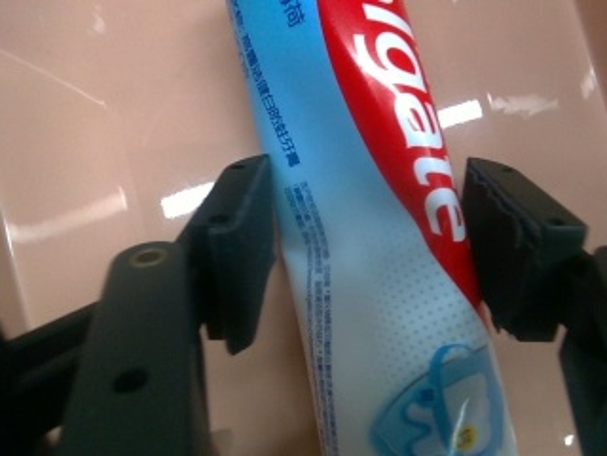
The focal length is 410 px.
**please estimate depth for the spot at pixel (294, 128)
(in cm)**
The depth is 8.9 cm.

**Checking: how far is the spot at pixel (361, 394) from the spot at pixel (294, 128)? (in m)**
Looks like 0.059 m.

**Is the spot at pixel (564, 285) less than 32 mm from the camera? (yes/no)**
No.

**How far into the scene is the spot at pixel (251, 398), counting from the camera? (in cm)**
About 12.8 cm.

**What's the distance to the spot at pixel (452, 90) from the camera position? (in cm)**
It's about 12.3 cm away.

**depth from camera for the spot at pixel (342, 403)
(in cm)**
It's roughly 9.3 cm from the lens.

